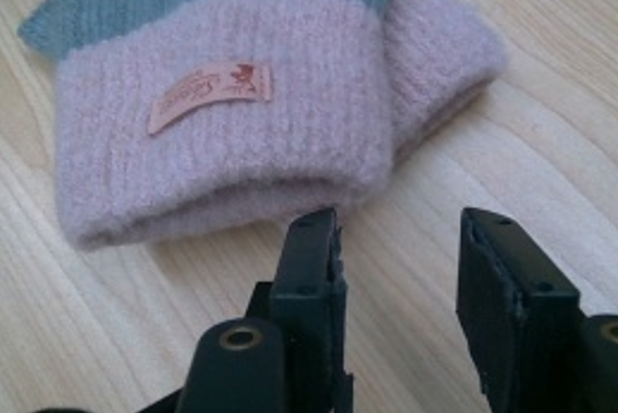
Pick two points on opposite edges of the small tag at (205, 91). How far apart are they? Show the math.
Real size ≈ 2.8 cm
Edges: (154, 107), (268, 73)
Size in pixels = √((268 − 154)² + (107 − 73)²) = 119 px
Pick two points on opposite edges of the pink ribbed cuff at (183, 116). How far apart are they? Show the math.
Real size ≈ 8.0 cm
Edges: (59, 134), (387, 87)
Size in pixels = √((387 − 59)² + (134 − 87)²) = 331 px
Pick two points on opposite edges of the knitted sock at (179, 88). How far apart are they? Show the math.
Real size ≈ 8.3 cm
Edges: (58, 88), (387, 88)
Size in pixels = 387 − 58 = 329 px
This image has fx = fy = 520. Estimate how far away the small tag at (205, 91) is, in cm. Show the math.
Distance from the camera = focal length × real size ÷ size in pixels = 520 × 2.8 ÷ 119 = 12.2 cm
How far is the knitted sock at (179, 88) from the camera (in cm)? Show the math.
Distance from the camera = focal length × real size ÷ size in pixels = 520 × 8.3 ÷ 329 = 13.1 cm
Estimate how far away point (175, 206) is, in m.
0.118
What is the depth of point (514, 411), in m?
0.075
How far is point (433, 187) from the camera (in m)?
0.147
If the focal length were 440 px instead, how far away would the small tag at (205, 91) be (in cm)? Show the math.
Distance from the camera = focal length × real size ÷ size in pixels = 440 × 2.8 ÷ 119 = 10.4 cm
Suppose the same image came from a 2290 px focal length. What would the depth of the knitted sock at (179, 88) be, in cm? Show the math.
Distance from the camera = focal length × real size ÷ size in pixels = 2290 × 8.3 ÷ 329 = 57.8 cm
